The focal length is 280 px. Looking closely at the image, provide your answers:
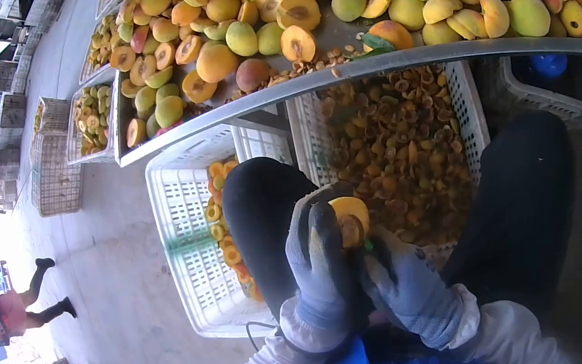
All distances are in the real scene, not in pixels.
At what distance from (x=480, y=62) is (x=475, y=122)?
317mm

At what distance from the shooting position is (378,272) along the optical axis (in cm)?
22.9

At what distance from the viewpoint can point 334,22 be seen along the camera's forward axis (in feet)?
1.270

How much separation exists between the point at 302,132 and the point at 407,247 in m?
0.369

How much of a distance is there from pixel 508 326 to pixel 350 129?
1.860 ft

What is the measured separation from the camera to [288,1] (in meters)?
0.365

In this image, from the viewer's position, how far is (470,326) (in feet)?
0.654

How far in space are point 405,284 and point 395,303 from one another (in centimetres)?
1.9

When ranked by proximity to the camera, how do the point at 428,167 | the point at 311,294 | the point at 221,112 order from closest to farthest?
the point at 311,294 → the point at 221,112 → the point at 428,167

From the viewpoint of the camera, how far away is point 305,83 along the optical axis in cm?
35.5

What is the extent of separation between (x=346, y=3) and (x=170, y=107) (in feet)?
1.119

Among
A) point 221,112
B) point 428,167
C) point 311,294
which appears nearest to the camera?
point 311,294

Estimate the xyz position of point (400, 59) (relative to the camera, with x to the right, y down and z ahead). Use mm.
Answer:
(129, -155, 303)

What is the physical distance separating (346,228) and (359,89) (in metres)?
0.509

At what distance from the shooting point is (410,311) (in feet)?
0.712

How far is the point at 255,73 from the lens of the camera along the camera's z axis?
16.33 inches

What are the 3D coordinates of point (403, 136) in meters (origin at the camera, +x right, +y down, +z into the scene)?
(0.261, -0.112, 0.617)

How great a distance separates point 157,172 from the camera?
78.8 centimetres

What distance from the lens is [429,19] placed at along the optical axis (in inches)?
11.39

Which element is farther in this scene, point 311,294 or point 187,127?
point 187,127

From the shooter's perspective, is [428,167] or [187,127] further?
[428,167]

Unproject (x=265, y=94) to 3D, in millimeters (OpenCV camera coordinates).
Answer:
(-38, -123, 378)
